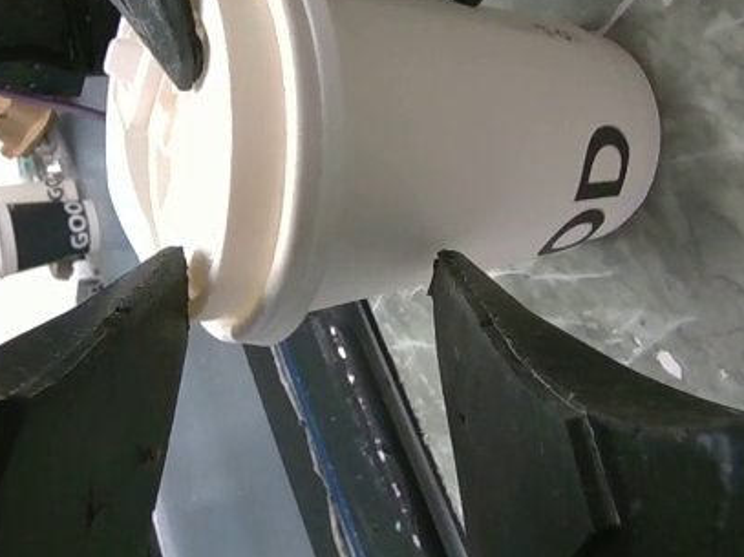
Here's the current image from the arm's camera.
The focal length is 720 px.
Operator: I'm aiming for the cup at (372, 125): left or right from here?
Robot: Right
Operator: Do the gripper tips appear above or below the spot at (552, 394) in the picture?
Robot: Above
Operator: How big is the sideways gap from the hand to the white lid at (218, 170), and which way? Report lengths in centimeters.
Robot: Left: 1.6 centimeters
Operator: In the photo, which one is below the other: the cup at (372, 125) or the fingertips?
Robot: The fingertips
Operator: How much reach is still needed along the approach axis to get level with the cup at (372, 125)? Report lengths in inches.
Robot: 0.3 inches
